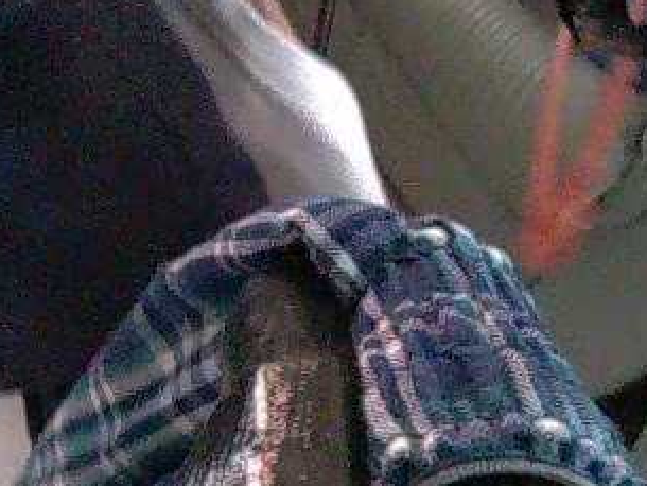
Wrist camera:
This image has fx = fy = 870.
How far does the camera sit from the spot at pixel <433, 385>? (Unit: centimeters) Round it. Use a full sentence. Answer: Seen from the camera, the spot at pixel <433, 385> lies at a depth of 7 cm.
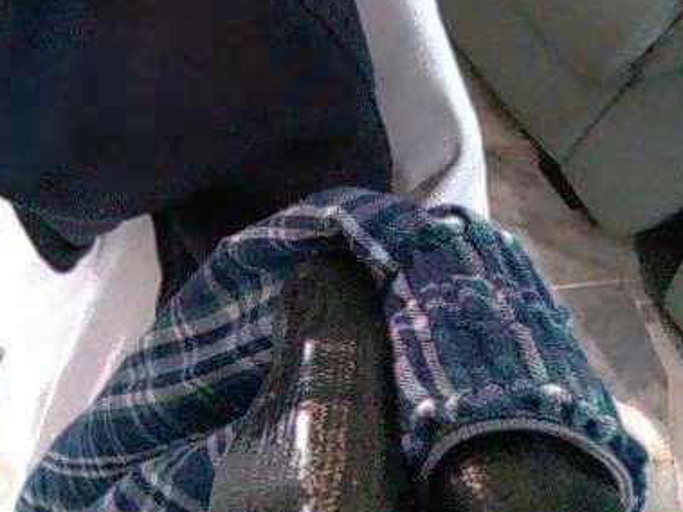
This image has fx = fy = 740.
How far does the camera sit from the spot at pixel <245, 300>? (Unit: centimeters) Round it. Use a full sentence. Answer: Seen from the camera, the spot at pixel <245, 300> lies at a depth of 10 cm.
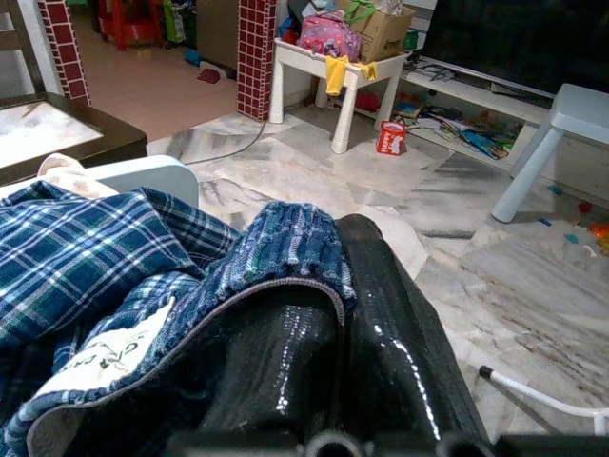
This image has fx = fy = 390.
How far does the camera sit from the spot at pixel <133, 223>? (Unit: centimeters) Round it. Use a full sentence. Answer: Seen from the camera, the spot at pixel <133, 223> lies at a depth of 17 cm.
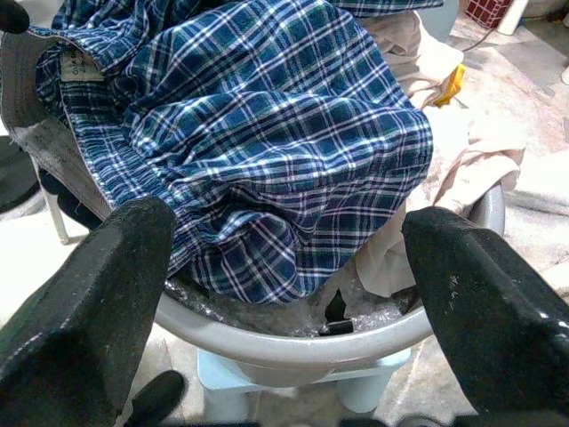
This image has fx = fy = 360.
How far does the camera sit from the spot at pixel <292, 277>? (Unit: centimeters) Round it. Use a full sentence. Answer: Seen from the camera, the spot at pixel <292, 277> lies at a depth of 22 cm.
